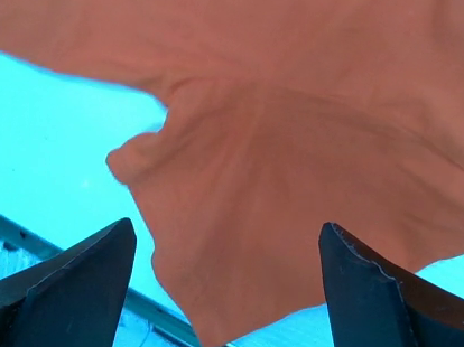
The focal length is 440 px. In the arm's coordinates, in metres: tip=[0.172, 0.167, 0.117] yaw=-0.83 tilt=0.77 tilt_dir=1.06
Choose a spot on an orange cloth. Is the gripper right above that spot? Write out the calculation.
Orange cloth: pixel (382, 72)
Where the gripper would land: (287, 184)
Offset right in the image ≈ 0.048 m
Offset up in the image ≈ 0.060 m
Image right, in the arm's axes = (cos(yaw), sin(yaw)) = (cos(-0.83), sin(-0.83)) = (0.675, -0.738)
Image up, in the arm's axes = (-sin(yaw), cos(yaw)) = (0.738, 0.675)
Move = offset right * image right + offset up * image up = 0.048 * (0.675, -0.738) + 0.060 * (0.738, 0.675) = (0.077, 0.005) m
New position = tip + move = (0.172, 0.167) + (0.077, 0.005) = (0.249, 0.172) m
Distance to move = sqrt(0.077^2 + 0.005^2) = 0.077 m
Lined up (within 0.02 m)? 0.077 >= 0.02, so no
